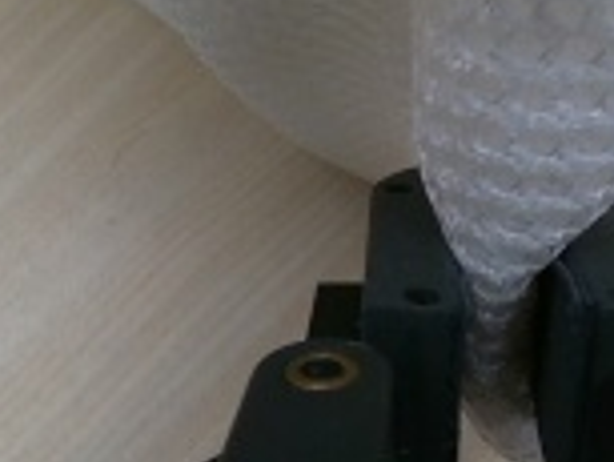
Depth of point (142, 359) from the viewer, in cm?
Estimated at 16 cm.
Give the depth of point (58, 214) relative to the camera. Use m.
Its depth is about 0.17 m.
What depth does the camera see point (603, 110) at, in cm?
8 cm from the camera.
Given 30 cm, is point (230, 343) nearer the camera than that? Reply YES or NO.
YES
